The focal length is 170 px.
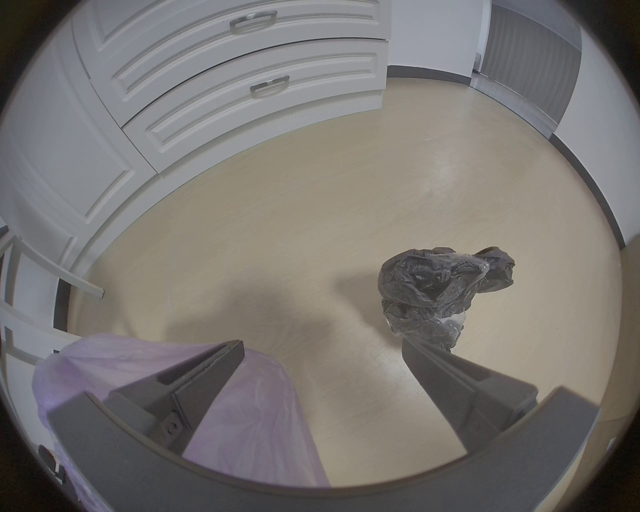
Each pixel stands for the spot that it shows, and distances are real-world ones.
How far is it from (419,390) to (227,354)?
0.815ft

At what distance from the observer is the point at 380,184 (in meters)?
0.34

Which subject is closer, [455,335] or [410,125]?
[455,335]

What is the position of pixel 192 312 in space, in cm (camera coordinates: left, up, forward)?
(23.3, -10.2, 26.3)

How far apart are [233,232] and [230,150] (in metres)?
0.32

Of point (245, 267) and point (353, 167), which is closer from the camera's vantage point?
point (245, 267)

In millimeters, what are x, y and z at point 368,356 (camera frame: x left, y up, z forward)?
(-65, -135, 209)

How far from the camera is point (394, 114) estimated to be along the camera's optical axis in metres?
0.49

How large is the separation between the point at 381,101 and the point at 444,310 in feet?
2.41

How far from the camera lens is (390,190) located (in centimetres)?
32.6

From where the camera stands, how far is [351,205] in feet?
1.05

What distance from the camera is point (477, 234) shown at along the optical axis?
262 mm

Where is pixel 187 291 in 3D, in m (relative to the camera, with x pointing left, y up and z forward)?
(0.260, -0.068, 0.281)

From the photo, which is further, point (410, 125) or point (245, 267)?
point (410, 125)

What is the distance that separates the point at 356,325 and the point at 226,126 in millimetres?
571

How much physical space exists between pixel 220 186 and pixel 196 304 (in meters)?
0.31

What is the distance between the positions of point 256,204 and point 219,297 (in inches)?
8.06

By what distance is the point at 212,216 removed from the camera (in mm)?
356

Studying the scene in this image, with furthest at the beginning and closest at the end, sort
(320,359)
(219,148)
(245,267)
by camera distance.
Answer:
(219,148)
(245,267)
(320,359)

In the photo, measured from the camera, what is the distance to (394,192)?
32.3cm

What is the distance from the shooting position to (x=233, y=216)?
1.137 ft

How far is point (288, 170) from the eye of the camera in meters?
0.39

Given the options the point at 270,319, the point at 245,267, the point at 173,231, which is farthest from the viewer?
the point at 173,231
